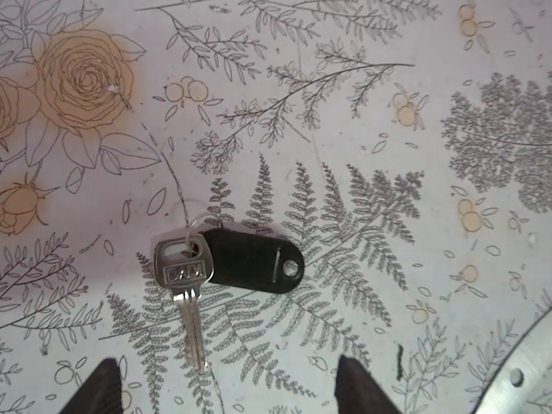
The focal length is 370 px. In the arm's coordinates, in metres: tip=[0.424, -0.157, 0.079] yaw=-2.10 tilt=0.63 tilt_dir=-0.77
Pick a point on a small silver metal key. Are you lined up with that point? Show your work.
Small silver metal key: at (182, 277)
Where the gripper would land if it went straight down: (200, 318)
Offset right in the image ≈ -0.007 m
Offset up in the image ≈ 0.017 m
Image right, in the arm's axes = (cos(yaw), sin(yaw)) = (cos(-2.10), sin(-2.10)) = (-0.505, -0.863)
Image up, in the arm's axes = (-sin(yaw), cos(yaw)) = (0.863, -0.505)
Move = offset right * image right + offset up * image up = -0.007 * (-0.505, -0.863) + 0.017 * (0.863, -0.505) = (0.018, -0.003) m
Target = tip + move = (0.424, -0.157) + (0.018, -0.003) = (0.442, -0.160) m
Distance to move = sqrt(0.018^2 + (-0.003)^2) = 0.018 m
Lined up (within 0.02 m)? 0.018 < 0.02, so yes
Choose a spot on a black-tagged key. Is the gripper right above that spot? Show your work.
Black-tagged key: at (193, 317)
Where the gripper would land if it went straight down: (200, 318)
Offset right in the image ≈ -0.003 m
Offset up in the image ≈ 0.001 m
Image right, in the arm's axes = (cos(yaw), sin(yaw)) = (cos(-2.10), sin(-2.10)) = (-0.505, -0.863)
Image up, in the arm's axes = (-sin(yaw), cos(yaw)) = (0.863, -0.505)
Move = offset right * image right + offset up * image up = -0.003 * (-0.505, -0.863) + 0.001 * (0.863, -0.505) = (0.002, 0.002) m
Target = tip + move = (0.424, -0.157) + (0.002, 0.002) = (0.426, -0.155) m
Distance to move = sqrt(0.002^2 + 0.002^2) = 0.003 m
Lined up (within 0.02 m)? 0.003 < 0.02, so yes
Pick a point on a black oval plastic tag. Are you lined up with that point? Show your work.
Black oval plastic tag: at (254, 269)
Where the gripper would land if it went straight down: (200, 318)
Offset right in the image ≈ 0.023 m
Offset up in the image ≈ 0.019 m
Image right, in the arm's axes = (cos(yaw), sin(yaw)) = (cos(-2.10), sin(-2.10)) = (-0.505, -0.863)
Image up, in the arm's axes = (-sin(yaw), cos(yaw)) = (0.863, -0.505)
Move = offset right * image right + offset up * image up = 0.023 * (-0.505, -0.863) + 0.019 * (0.863, -0.505) = (0.005, -0.029) m
Target = tip + move = (0.424, -0.157) + (0.005, -0.029) = (0.429, -0.186) m
Distance to move = sqrt(0.005^2 + (-0.029)^2) = 0.029 m
Lined up (within 0.02 m)? 0.029 >= 0.02, so no
